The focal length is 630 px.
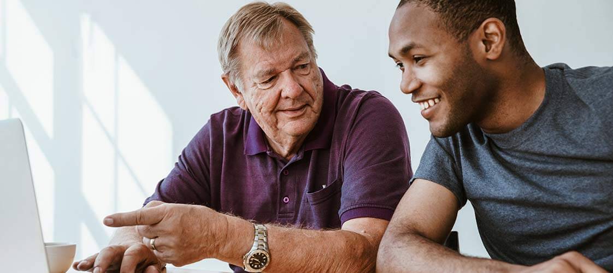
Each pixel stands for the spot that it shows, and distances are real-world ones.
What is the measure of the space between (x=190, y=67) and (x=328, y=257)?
2203 mm

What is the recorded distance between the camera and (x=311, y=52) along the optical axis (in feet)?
6.48

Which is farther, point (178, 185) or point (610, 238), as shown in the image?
point (178, 185)

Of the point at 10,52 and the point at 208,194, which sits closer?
the point at 208,194

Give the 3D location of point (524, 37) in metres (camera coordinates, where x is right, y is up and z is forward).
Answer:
(0.97, 0.44, 2.77)

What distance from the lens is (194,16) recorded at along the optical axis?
11.4 feet

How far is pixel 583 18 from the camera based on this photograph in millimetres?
2686

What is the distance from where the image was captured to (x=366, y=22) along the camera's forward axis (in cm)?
308

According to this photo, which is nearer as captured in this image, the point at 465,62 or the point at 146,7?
the point at 465,62

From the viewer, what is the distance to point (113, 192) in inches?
143

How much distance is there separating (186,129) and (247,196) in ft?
5.08

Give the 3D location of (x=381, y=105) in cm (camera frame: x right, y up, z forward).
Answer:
(23, 9, 189)

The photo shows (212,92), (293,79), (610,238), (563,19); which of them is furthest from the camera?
(212,92)

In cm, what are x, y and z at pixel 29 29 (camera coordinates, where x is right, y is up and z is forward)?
(-168, 65, 380)

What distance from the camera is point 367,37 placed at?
10.1 ft

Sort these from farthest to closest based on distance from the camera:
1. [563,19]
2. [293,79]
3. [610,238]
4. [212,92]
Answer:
[212,92] > [563,19] > [293,79] > [610,238]

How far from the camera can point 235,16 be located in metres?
1.95

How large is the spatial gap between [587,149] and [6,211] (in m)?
1.20

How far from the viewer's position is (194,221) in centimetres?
141

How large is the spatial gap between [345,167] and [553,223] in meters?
0.61

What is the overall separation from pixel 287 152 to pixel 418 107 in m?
1.15

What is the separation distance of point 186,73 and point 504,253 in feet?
7.63

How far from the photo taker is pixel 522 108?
1415 millimetres
